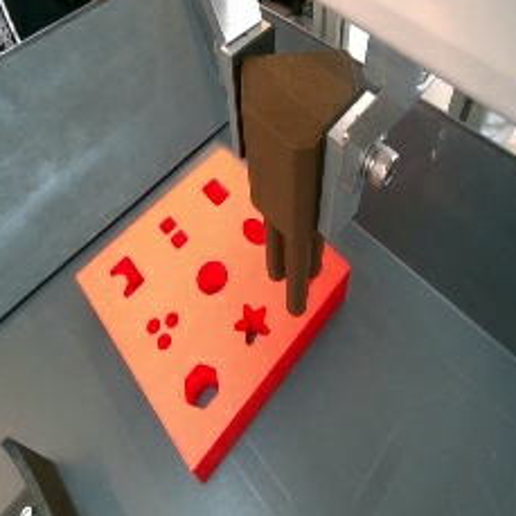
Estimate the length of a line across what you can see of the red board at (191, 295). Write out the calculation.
Physical size ≈ 23.3 cm
Opposite edges: (124, 232), (281, 378)
Apparent size = √((281 - 124)² + (378 - 232)²) = 214 px
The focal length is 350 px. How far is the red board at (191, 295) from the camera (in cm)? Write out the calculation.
Distance = focal length · physical size / apparent size = 350 · 23.3 / 214 = 38.1 cm
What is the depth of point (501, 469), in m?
0.343
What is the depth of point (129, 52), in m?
0.522
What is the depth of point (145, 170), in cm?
52.4
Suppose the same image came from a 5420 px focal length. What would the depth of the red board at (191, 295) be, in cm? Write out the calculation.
Distance = focal length · physical size / apparent size = 5420 · 23.3 / 214 = 590.1 cm
